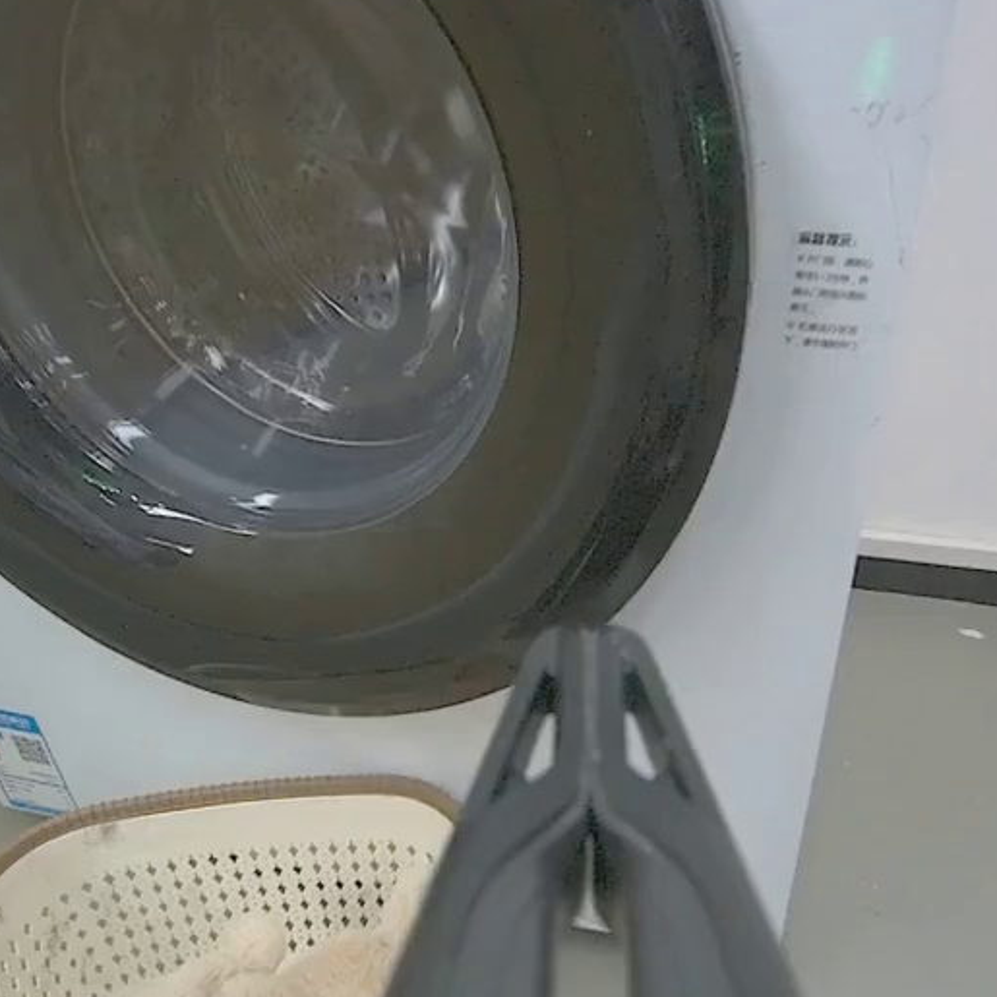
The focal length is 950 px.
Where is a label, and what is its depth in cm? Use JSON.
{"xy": [831, 264], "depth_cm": 37.6}
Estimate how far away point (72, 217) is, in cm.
49.7
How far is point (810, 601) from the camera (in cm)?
46.7
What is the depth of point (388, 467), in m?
0.509
